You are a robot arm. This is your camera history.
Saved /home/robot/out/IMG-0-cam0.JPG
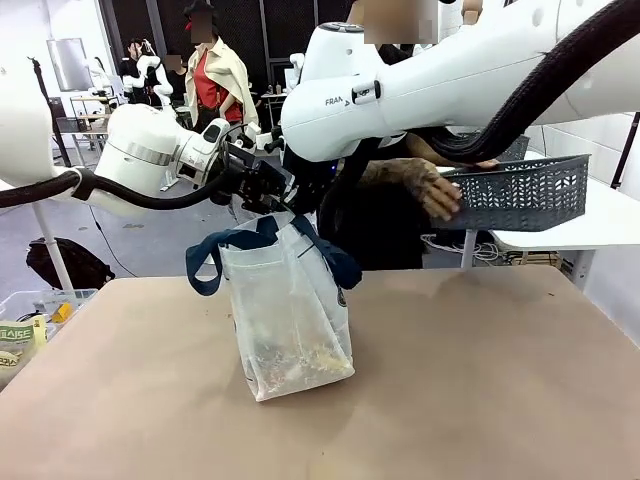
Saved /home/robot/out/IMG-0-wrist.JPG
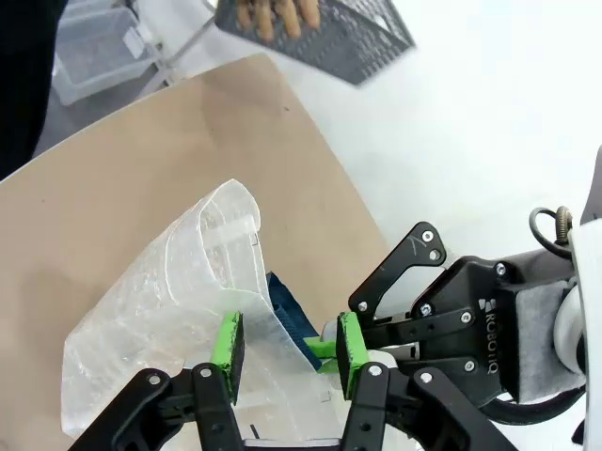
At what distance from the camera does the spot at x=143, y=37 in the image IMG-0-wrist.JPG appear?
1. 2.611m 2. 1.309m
2.
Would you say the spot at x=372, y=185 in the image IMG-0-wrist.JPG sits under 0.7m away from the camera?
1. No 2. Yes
1.
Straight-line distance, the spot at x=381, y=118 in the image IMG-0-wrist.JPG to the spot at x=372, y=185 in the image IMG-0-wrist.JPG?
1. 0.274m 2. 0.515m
1.
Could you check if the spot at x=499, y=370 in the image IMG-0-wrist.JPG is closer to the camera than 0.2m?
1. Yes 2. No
1.
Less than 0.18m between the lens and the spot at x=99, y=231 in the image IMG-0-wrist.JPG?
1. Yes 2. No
2.
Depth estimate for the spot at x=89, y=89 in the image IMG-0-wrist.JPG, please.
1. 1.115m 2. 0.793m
1.
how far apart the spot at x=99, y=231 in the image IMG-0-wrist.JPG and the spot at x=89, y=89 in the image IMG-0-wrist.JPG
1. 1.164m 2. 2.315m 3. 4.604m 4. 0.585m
1.
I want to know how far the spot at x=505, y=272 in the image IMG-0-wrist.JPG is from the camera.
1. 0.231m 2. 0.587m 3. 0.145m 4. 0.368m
3.
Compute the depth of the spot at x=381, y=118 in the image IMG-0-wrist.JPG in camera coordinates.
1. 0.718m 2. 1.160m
2.
